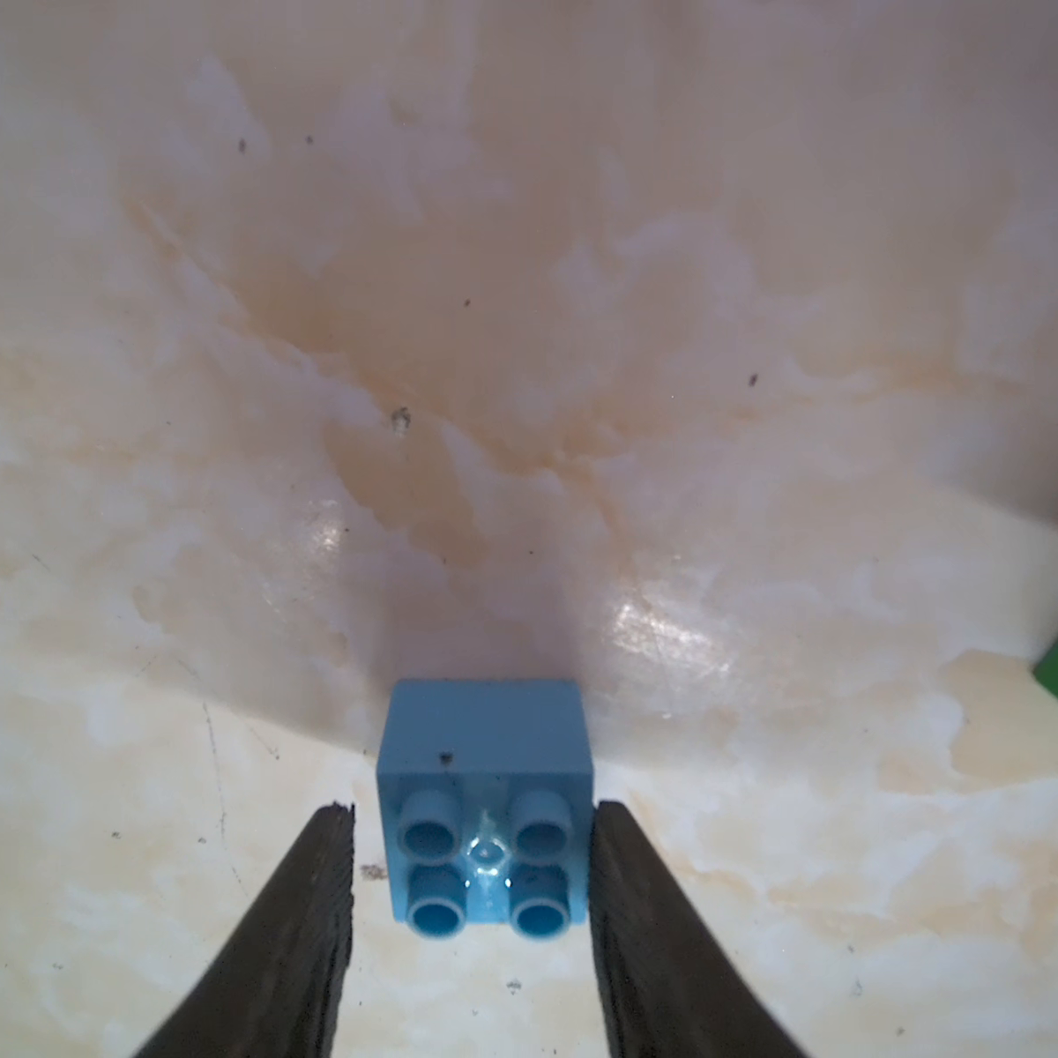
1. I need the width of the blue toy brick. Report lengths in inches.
1.2 in
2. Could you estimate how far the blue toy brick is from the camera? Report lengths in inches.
3.3 in
